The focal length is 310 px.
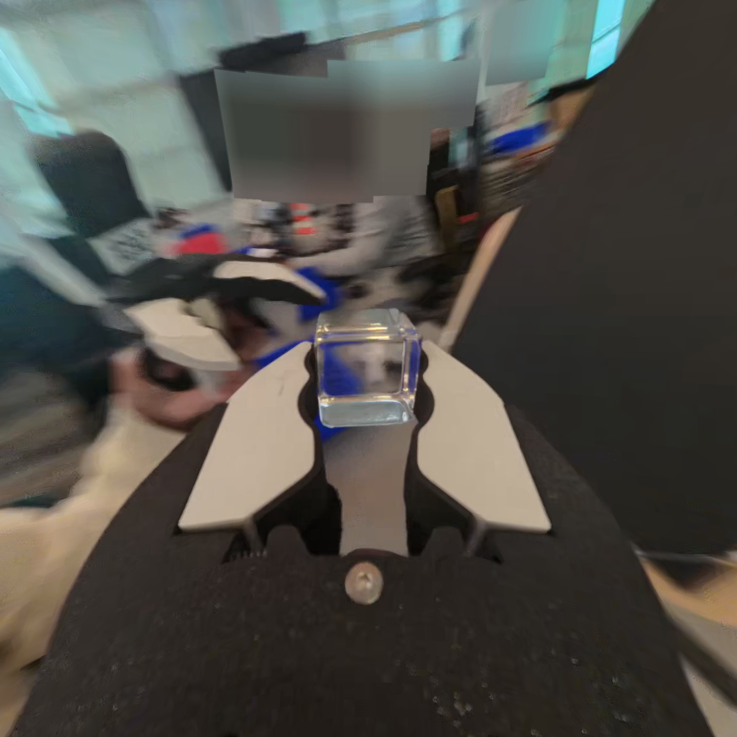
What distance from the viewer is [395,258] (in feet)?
4.23

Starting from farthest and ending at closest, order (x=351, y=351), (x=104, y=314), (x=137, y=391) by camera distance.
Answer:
(x=137, y=391), (x=104, y=314), (x=351, y=351)

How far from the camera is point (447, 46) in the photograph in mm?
4703

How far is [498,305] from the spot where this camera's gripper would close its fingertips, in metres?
0.25

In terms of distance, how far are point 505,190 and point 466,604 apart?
189.71 inches

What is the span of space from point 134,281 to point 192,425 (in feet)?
0.39

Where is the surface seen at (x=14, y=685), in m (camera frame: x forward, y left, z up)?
(0.310, 0.355, -0.317)

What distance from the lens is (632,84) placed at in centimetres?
27.2

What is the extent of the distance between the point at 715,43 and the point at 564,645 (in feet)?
1.35

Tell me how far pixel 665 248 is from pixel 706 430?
0.435 feet

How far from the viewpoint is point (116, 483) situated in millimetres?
310

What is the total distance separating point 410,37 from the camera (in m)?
4.46

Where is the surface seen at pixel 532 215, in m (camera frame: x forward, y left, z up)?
(0.321, -0.171, 0.159)

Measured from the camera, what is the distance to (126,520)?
2.42 inches

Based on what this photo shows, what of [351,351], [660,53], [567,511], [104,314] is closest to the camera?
[567,511]

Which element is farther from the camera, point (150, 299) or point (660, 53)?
point (660, 53)

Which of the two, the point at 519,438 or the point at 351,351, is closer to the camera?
the point at 519,438

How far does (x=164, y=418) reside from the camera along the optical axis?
0.25 m

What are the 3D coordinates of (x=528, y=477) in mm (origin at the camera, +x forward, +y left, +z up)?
(71, -37, -25)

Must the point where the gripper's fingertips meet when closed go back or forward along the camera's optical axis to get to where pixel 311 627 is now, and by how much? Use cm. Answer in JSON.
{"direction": "back", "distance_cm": 9.9}

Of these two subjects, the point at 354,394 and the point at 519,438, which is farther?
the point at 354,394

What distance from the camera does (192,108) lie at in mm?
2864

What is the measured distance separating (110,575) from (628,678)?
0.260 feet

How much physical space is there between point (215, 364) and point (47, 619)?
40.2 centimetres

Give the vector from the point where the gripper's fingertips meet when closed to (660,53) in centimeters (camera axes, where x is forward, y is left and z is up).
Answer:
(11.7, -24.6, 25.5)

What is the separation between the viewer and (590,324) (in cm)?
26.1

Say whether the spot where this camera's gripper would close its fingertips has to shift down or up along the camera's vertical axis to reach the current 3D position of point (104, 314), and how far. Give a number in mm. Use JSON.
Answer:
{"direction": "up", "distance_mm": 24}
